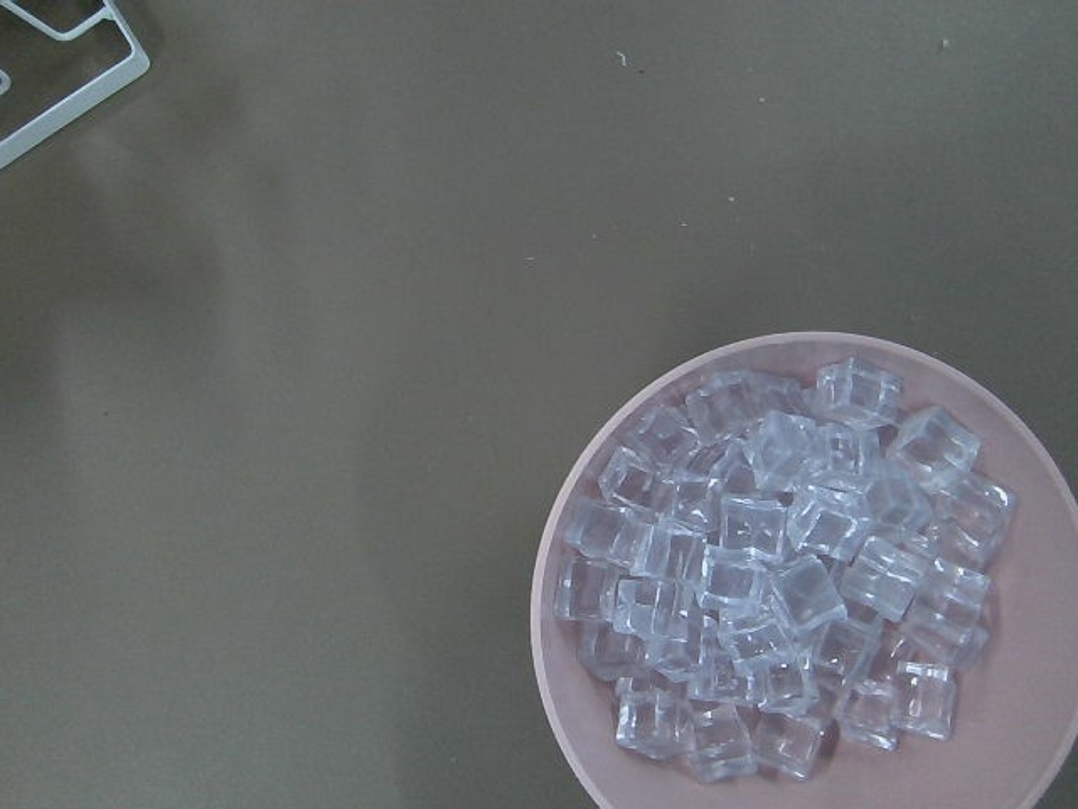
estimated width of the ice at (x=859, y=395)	30 millimeters.
